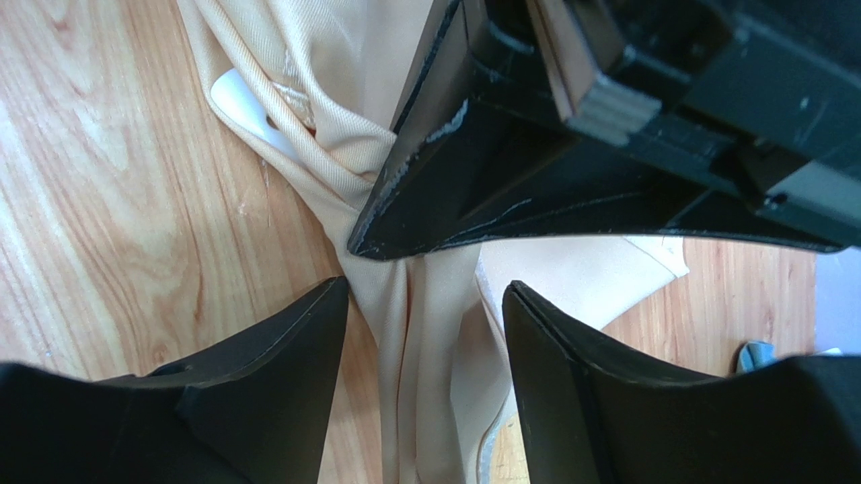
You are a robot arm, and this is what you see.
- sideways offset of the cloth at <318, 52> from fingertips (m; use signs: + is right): -0.031
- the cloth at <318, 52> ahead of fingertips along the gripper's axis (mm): 44
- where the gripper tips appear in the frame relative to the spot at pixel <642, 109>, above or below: below
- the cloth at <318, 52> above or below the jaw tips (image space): above
